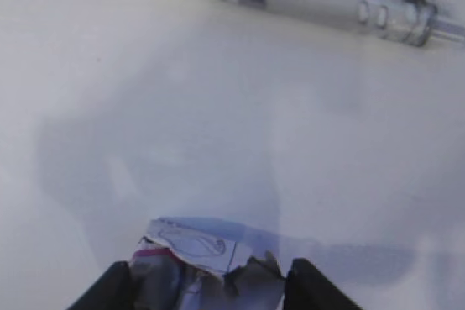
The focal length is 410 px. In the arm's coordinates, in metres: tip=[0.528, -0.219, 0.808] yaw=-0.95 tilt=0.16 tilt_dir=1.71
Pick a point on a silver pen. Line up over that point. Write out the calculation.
Silver pen: at (405, 21)
Spot straight below the gripper: (206, 272)
Gap right in the image ≈ 0.049 m
Gap up in the image ≈ 0.069 m
Image right, in the arm's axes = (cos(yaw), sin(yaw)) = (cos(-0.95), sin(-0.95)) = (0.582, -0.813)
Image up, in the arm's axes = (-sin(yaw), cos(yaw)) = (0.813, 0.582)
Move = gap right · image right + gap up · image up = 0.049 · (0.582, -0.813) + 0.069 · (0.813, 0.582) = (0.085, 0.000) m
Target = tip + move = (0.528, -0.219) + (0.085, 0.000) = (0.613, -0.219) m
Distance to move = √(0.085² + 0.000²) = 0.085 m
Lined up before the move (within 0.02 m)? 0.085 ≥ 0.02, so no
